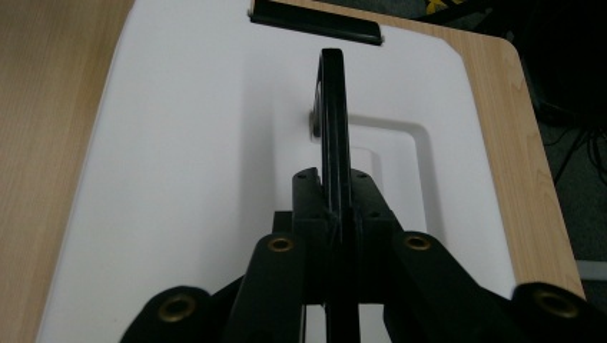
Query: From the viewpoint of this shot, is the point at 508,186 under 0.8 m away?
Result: Yes.
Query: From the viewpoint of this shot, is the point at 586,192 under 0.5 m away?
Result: No.
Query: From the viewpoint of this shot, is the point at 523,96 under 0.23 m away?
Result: No.
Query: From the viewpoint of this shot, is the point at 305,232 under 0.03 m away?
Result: No.
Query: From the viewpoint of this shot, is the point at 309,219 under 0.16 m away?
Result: Yes.
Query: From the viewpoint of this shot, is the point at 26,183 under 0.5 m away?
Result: Yes.
